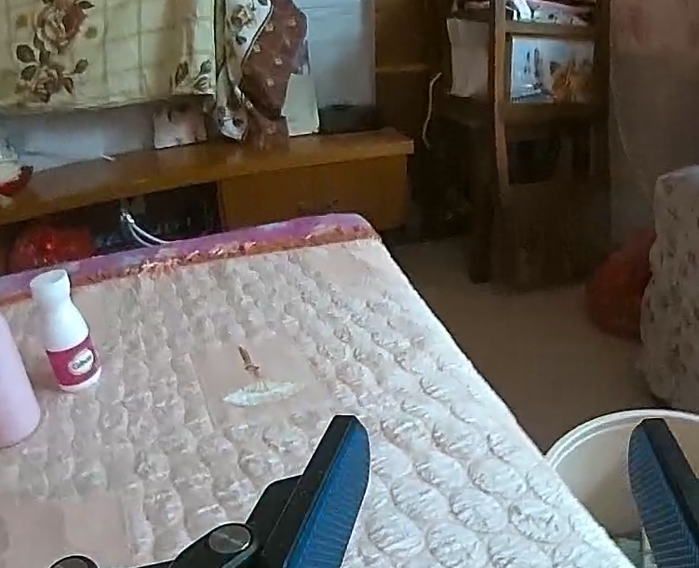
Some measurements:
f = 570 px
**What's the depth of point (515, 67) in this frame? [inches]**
approximately 55.1 in

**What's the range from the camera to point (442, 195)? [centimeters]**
approximately 184.3 cm

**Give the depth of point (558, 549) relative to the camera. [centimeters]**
approximately 30.4 cm

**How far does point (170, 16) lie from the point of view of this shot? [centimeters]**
approximately 144.6 cm

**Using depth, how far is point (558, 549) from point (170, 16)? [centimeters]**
approximately 159.5 cm

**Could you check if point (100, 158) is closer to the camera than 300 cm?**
yes

